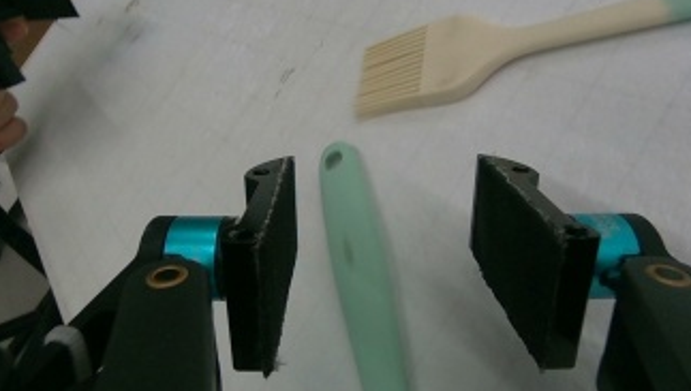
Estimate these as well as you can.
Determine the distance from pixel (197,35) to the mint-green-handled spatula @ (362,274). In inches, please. The distance is about 8.2 in.
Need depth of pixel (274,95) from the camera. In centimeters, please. Its depth is about 21.0 cm.
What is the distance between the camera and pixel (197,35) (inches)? It's 11.0 in away.
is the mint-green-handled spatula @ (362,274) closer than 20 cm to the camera Yes
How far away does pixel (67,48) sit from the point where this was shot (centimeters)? 42.6 cm, roughly.
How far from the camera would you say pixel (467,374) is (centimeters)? About 11.8 cm.
